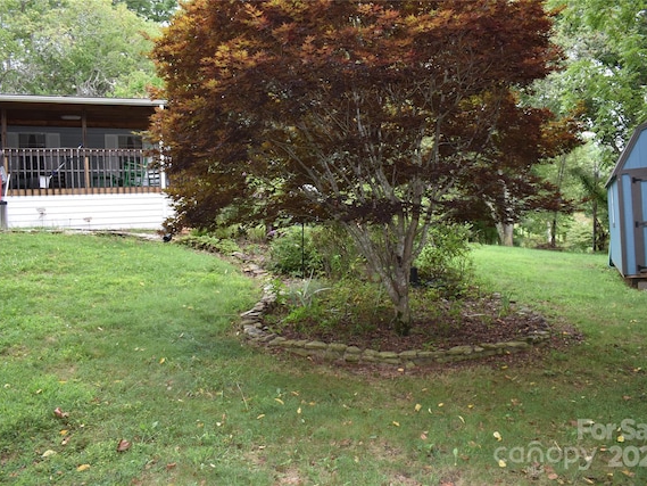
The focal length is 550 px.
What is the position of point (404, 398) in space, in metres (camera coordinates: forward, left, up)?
(4.31, -0.63, -1.22)

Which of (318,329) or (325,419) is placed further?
(318,329)

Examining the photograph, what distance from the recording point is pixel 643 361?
16.6 feet

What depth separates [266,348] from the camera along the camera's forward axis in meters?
5.43

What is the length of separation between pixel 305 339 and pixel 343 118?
223 centimetres

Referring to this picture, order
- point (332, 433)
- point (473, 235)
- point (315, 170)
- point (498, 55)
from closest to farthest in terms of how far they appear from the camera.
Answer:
point (332, 433) → point (498, 55) → point (315, 170) → point (473, 235)

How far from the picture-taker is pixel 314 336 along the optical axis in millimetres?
5760

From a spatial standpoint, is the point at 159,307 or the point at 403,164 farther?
the point at 159,307

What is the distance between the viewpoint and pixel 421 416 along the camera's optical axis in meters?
4.01

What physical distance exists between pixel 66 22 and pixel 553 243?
23913mm

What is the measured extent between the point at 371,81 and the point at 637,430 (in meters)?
3.23

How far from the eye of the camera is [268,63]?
4.38m

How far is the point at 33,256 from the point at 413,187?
5822mm

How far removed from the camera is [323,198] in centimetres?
541

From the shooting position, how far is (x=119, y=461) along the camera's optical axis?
3.40 metres

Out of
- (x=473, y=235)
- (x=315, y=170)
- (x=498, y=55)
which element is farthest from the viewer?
(x=473, y=235)

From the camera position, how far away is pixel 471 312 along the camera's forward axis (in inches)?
270

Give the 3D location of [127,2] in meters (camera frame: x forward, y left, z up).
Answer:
(33.98, 11.98, 14.71)

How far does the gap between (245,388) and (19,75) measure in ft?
89.3

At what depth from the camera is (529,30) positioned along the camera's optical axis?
471cm

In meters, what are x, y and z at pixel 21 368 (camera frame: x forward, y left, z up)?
(4.62, 2.52, -1.04)

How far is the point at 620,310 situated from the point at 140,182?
10779 millimetres

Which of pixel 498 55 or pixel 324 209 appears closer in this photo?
pixel 498 55
